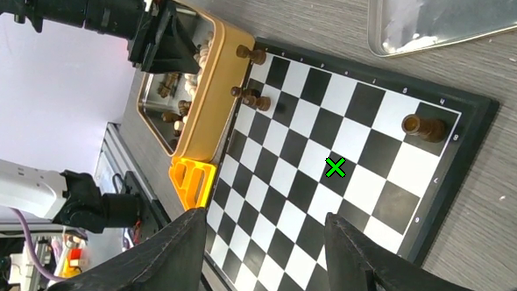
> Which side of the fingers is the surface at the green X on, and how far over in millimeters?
Estimate: 61 millimetres right.
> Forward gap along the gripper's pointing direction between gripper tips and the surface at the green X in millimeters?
138 millimetres or so.
